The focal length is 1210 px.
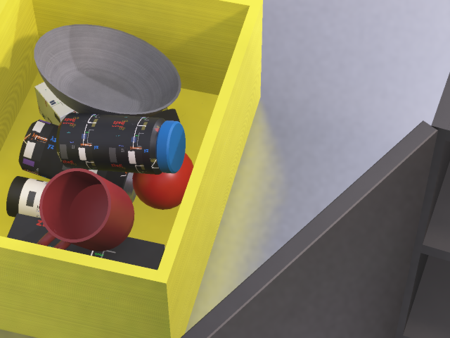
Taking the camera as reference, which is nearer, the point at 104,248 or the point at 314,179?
the point at 104,248

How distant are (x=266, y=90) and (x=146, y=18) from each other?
0.189m

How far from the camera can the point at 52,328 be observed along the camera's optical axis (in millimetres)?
1299

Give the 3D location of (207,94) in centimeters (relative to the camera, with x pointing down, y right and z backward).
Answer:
(-9.4, -2.3, -153.7)

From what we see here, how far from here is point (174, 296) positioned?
122.4 centimetres

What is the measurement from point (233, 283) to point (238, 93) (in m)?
0.214

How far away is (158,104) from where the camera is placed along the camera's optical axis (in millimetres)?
1409

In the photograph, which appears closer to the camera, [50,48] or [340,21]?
[50,48]

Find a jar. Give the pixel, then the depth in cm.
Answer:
(121,144), 129.0 cm

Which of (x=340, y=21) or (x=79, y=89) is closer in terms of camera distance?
(x=79, y=89)

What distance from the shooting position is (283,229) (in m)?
1.411

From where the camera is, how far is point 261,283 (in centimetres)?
81.8

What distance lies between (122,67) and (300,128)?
23.3 centimetres

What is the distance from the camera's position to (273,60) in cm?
157.7

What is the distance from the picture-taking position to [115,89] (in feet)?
4.714

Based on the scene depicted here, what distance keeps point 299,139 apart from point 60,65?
1.007 ft

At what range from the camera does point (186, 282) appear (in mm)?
1276

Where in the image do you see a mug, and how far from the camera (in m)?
(85, 211), 1.282 m

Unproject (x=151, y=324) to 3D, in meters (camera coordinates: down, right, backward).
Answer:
(0.159, -0.075, -1.237)
